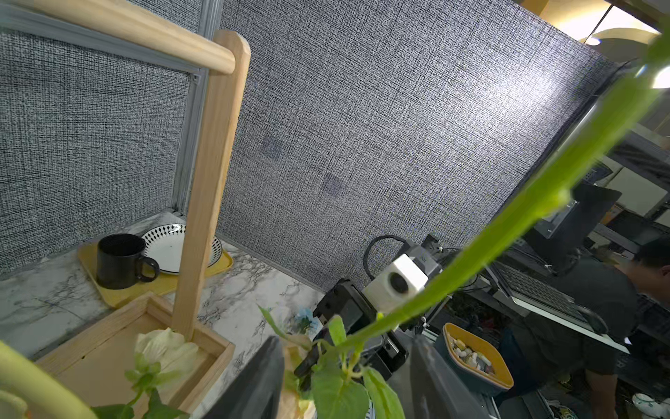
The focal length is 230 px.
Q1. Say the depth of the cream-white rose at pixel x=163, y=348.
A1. 31.3 cm

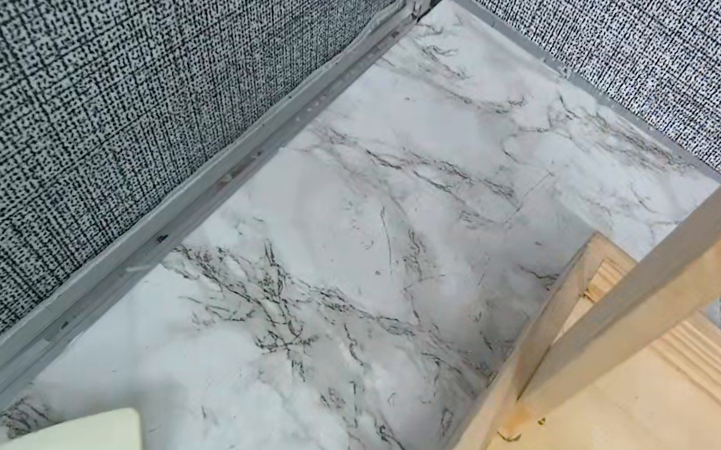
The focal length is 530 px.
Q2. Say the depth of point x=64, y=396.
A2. 31.0 cm

